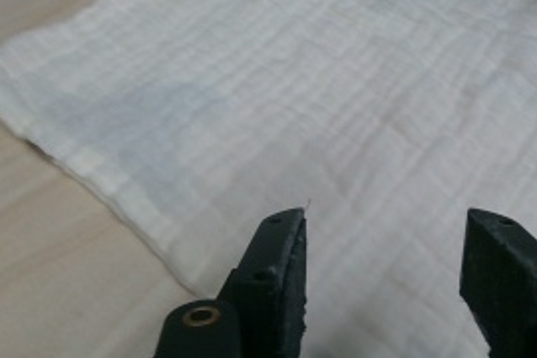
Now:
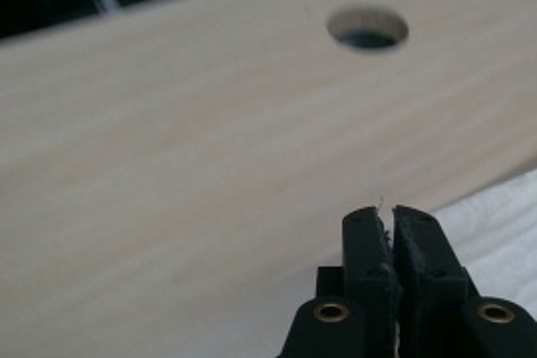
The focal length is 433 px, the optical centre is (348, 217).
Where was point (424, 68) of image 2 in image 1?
out of view
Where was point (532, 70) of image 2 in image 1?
out of view
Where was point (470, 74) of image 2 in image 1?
out of view
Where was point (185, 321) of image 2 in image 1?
out of view
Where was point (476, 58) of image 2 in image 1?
out of view
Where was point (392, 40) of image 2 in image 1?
out of view
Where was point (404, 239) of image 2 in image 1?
on the gripper
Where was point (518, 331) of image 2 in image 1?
on the gripper
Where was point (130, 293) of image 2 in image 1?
out of view
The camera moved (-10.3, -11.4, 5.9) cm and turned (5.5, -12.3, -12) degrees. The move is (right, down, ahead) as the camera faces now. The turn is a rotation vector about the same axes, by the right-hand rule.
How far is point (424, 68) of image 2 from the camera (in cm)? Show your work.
Match in image 1: out of view, so can't triangulate
Depth by eye: about 24.2 cm
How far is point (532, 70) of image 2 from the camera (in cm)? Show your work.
Match in image 1: out of view, so can't triangulate
Depth by eye: about 24.7 cm
